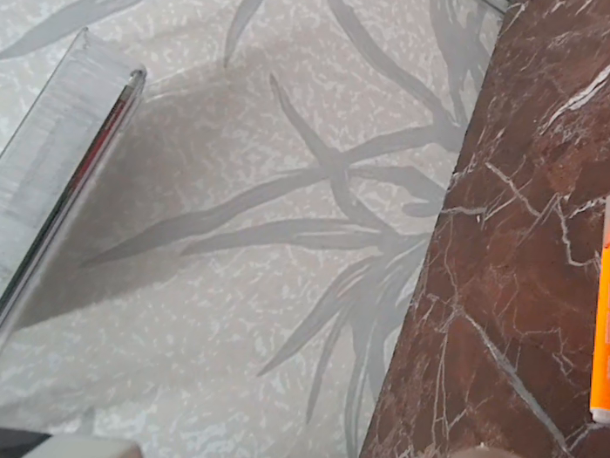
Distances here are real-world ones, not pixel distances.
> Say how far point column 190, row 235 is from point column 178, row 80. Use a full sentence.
The Euclidean distance from point column 190, row 235 to point column 178, row 80 measures 152 mm.
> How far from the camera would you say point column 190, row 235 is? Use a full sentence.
The camera sees point column 190, row 235 at a depth of 671 mm.
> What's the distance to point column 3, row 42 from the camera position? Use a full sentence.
The image puts point column 3, row 42 at a depth of 640 mm.
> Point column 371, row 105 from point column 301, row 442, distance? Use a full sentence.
Point column 371, row 105 and point column 301, row 442 are 360 mm apart.
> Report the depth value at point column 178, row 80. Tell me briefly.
Point column 178, row 80 is at a depth of 669 mm.
